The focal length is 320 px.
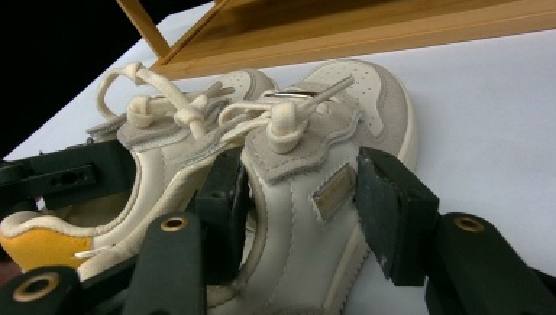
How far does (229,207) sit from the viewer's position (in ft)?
0.233

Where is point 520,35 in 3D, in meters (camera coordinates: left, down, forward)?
(-0.136, -0.069, 0.174)

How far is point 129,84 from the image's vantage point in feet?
1.266

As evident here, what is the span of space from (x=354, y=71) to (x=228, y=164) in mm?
102

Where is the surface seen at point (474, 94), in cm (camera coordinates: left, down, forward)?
(-10.0, -3.2, 15.9)

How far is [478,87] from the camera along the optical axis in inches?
6.34

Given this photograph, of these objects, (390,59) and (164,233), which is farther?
(390,59)

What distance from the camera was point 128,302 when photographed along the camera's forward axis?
4.9 cm

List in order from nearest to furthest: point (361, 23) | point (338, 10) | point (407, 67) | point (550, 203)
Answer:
point (550, 203) < point (407, 67) < point (361, 23) < point (338, 10)

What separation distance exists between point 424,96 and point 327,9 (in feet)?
0.525

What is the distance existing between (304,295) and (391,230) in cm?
3.1

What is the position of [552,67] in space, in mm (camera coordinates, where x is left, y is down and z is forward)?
(-133, -44, 151)

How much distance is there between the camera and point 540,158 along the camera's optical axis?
0.124 meters

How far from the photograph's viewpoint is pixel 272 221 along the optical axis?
8.5 centimetres

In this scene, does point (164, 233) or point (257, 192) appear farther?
point (257, 192)

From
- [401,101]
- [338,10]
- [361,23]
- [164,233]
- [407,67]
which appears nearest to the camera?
[164,233]

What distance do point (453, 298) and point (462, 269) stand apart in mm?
10

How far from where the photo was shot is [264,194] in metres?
0.086

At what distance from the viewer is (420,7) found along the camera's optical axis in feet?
0.742

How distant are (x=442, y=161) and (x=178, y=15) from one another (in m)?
0.533

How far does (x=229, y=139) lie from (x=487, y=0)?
202 mm

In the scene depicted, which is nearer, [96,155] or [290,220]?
[290,220]

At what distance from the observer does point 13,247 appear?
11.7 cm
